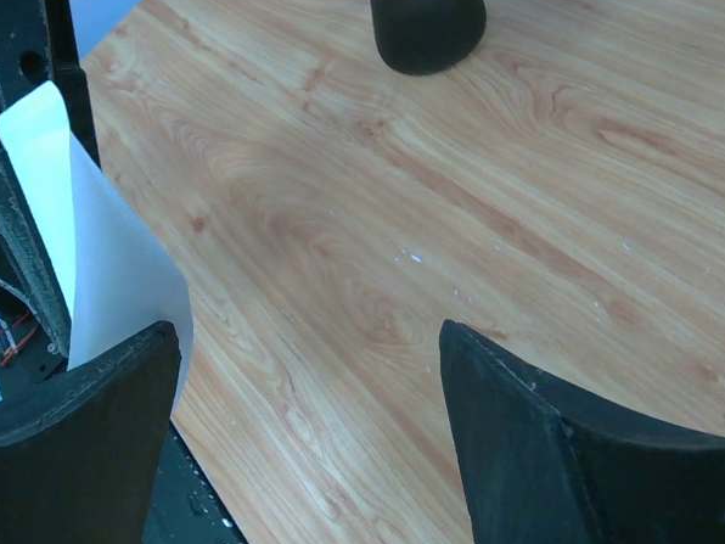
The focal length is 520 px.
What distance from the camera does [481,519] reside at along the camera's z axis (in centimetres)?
11.5

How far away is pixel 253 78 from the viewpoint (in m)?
0.498

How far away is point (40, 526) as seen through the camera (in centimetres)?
7.0

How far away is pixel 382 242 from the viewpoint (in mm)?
384

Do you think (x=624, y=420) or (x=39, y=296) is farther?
(x=39, y=296)

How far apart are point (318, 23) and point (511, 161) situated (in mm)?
248

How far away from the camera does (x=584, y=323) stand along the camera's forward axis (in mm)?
321

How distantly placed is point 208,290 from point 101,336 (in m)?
0.295

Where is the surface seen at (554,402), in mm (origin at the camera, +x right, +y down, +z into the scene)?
(32, 22, 90)

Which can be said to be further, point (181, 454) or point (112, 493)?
point (181, 454)

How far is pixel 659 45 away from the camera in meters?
0.377

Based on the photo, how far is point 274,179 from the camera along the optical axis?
0.439 m

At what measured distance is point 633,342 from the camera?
1.016ft

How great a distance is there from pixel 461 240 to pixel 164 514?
279 mm

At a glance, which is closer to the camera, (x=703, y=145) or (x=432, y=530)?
(x=432, y=530)

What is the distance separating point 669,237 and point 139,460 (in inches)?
12.63

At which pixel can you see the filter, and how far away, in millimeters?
(110, 257), 122 millimeters

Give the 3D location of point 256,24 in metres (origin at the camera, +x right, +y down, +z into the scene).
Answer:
(-0.110, -0.255, 0.528)
